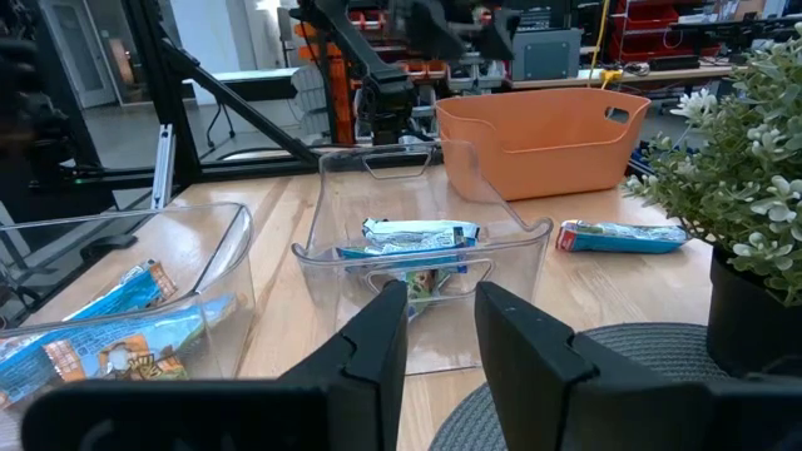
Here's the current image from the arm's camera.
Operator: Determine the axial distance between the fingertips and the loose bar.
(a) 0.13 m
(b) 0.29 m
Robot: b
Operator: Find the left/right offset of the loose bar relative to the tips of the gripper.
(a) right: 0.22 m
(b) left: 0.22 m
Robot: a
